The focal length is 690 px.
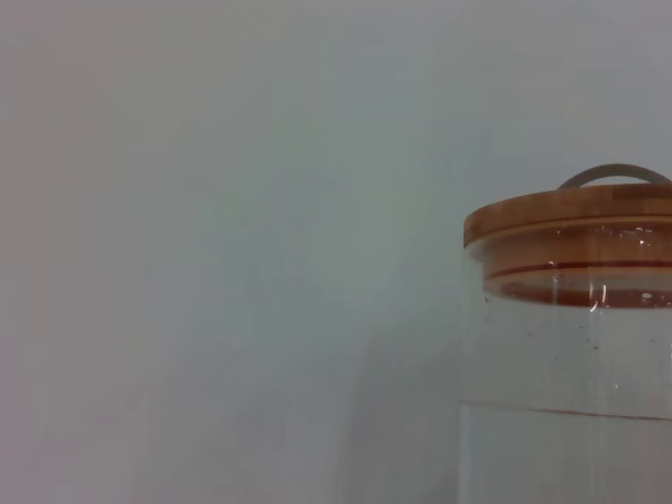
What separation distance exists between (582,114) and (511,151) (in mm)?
51

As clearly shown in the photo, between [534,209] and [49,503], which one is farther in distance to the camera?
[49,503]

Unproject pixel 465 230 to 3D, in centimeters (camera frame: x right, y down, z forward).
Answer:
(6.2, -1.0, 33.3)

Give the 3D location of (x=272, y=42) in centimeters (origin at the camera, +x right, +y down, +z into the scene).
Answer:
(-4.1, -13.4, 44.7)

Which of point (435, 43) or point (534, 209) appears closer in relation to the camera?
point (534, 209)

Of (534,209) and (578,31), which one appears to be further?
(578,31)

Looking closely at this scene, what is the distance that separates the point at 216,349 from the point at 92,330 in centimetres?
7.2

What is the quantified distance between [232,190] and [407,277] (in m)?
0.12

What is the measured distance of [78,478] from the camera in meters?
0.39

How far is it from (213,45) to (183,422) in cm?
23.4

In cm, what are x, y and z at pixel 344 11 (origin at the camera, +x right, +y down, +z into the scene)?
(0.6, -15.6, 45.4)

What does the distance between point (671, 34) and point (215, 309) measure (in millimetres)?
338

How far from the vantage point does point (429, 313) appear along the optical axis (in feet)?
1.35

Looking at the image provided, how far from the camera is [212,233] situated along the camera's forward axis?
16.46 inches

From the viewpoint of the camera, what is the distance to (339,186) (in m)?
0.43

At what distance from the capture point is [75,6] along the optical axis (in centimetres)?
44.9

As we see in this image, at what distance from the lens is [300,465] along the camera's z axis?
1.284ft

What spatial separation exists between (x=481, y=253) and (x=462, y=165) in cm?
11.4

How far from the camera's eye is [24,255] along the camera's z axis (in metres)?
0.41

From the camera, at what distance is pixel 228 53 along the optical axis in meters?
0.45

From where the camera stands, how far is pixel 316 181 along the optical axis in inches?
16.81
